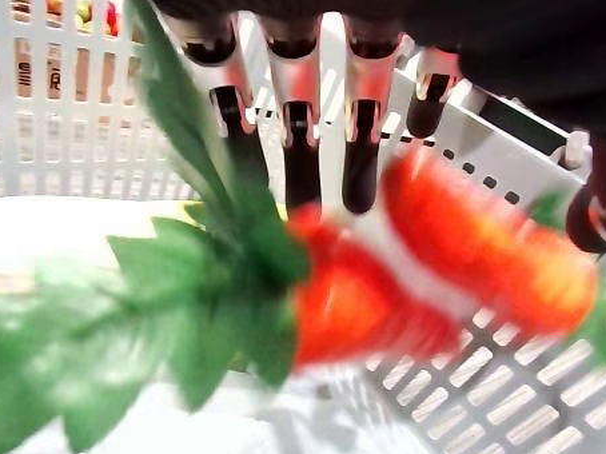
Q: Is the distance from the camera to pixel (x=194, y=325) smaller than the distance from the camera to pixel (x=40, y=26)? (yes/no)
A: yes
Q: Check: pixel (x=523, y=350) nearer than 11 centimetres to camera? (yes/no)
A: no
Q: How far back from the lens is pixel (x=554, y=395)? A rough figure will do. Write numbers in words.
A: twenty centimetres
